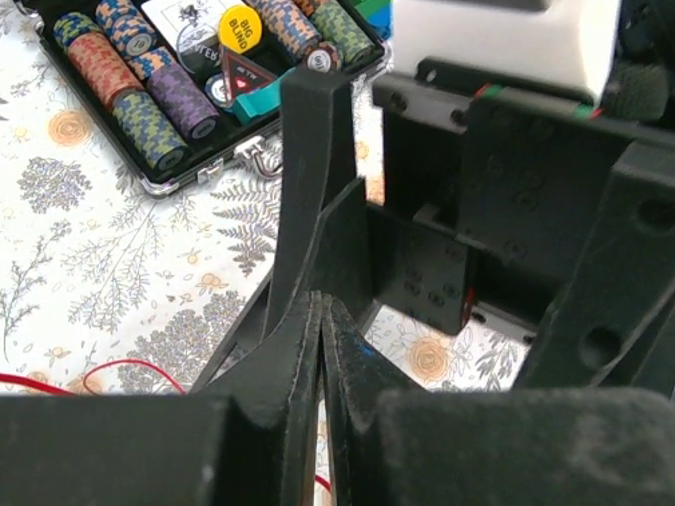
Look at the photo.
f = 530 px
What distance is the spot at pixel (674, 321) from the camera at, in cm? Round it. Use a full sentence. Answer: The camera is separated from the spot at pixel (674, 321) by 59 cm.
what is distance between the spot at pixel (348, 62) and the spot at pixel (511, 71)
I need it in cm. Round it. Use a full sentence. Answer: In the real scene, the spot at pixel (348, 62) and the spot at pixel (511, 71) are separated by 44 cm, point to point.
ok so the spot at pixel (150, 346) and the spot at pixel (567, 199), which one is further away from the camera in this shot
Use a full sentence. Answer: In terms of distance to the camera, between the spot at pixel (150, 346) and the spot at pixel (567, 199) the larger belongs to the spot at pixel (150, 346).
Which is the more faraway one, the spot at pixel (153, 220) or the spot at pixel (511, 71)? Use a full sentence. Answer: Comparing how far the spot at pixel (153, 220) and the spot at pixel (511, 71) are from the camera, the farther is the spot at pixel (153, 220).
